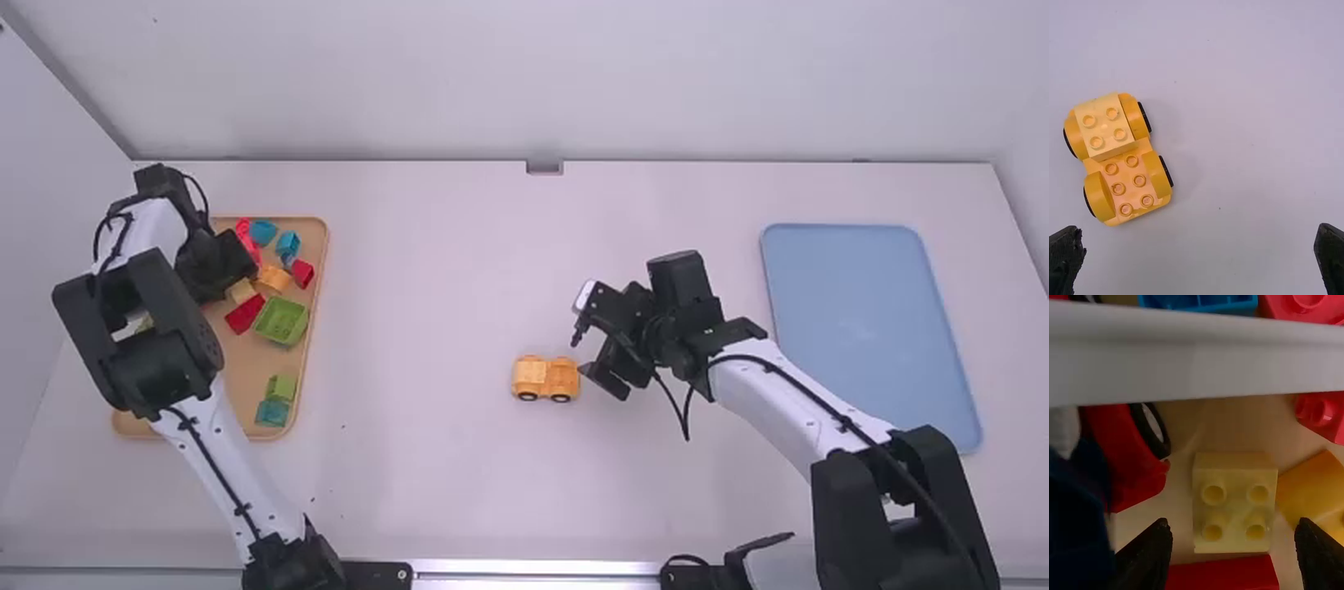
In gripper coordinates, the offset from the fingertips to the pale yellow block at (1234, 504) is 0 cm right, 1 cm up and 0 cm forward.
